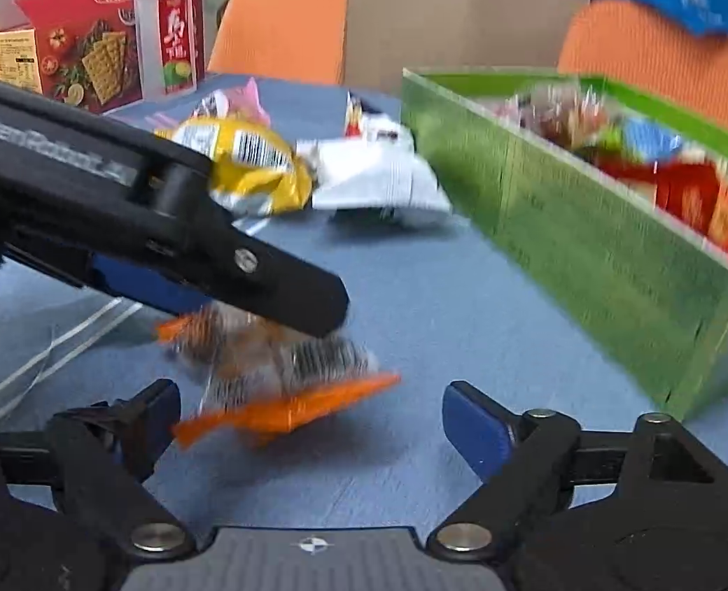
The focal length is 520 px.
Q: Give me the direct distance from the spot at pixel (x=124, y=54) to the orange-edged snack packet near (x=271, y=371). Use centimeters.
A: Looks like 47.4cm.
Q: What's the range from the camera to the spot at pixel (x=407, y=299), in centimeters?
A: The spot at pixel (x=407, y=299) sits about 23.7cm away.
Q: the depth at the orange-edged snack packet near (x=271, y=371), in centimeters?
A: Depth: 14.6cm.
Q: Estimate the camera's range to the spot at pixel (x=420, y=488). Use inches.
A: Close to 6.1in.
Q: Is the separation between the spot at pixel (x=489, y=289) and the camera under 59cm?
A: Yes.
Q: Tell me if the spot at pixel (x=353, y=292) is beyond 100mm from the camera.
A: Yes.
